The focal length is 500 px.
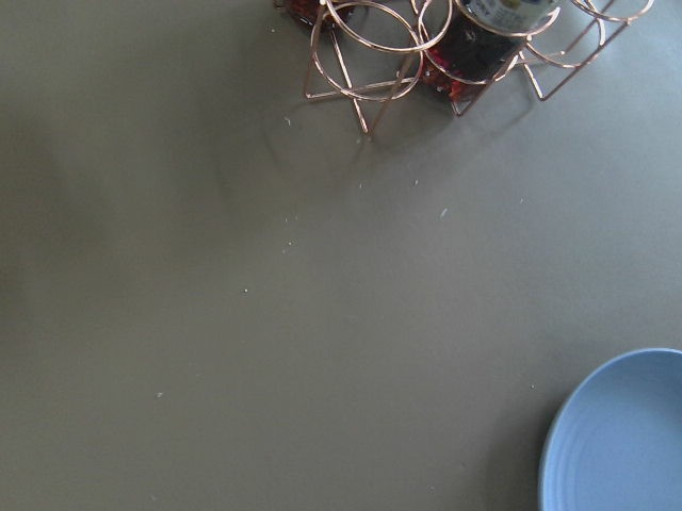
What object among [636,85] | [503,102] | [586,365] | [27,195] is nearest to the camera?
[27,195]

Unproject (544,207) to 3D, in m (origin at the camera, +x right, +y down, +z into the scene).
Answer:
(0.179, -0.045, 0.438)

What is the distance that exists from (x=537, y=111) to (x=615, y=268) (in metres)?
0.160

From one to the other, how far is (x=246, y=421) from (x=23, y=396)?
14.6 centimetres

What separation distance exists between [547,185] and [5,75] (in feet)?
1.475

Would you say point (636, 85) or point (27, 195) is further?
point (636, 85)

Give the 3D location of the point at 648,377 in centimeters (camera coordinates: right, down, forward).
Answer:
(24.8, 9.6, 39.9)

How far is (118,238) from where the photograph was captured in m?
0.359

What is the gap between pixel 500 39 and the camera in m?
0.348

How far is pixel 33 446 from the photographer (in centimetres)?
31.8

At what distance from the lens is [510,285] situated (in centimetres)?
41.3

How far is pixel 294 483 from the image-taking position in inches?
13.51

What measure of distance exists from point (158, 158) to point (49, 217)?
0.087 metres

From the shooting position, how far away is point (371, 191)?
409 mm

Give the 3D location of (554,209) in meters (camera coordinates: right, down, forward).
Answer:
(0.189, -0.044, 0.440)

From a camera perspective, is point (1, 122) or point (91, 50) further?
point (91, 50)

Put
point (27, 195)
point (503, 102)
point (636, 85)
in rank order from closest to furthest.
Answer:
point (27, 195), point (503, 102), point (636, 85)

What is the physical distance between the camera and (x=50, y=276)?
34.4 cm

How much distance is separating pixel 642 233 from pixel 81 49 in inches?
19.82

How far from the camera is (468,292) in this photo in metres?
0.404

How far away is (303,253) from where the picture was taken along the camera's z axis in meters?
0.384

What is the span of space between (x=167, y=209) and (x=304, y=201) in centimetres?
10.3

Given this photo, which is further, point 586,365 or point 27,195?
point 586,365
